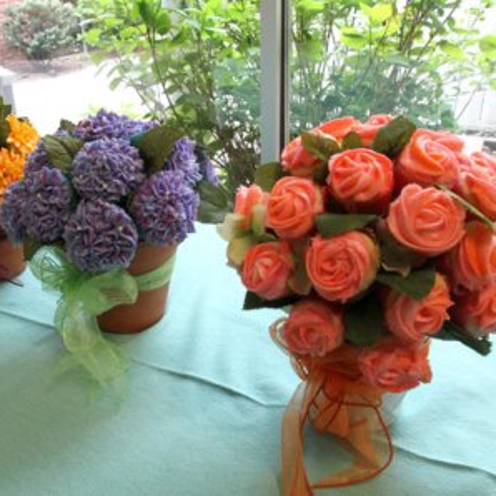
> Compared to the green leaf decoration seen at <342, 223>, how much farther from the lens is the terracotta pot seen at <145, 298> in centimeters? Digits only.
26.2
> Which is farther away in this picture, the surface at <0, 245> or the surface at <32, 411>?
surface at <0, 245>
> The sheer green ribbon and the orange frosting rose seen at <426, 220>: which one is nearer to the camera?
orange frosting rose
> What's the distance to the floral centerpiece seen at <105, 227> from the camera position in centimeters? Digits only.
74.9
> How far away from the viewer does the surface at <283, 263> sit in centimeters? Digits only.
62.9
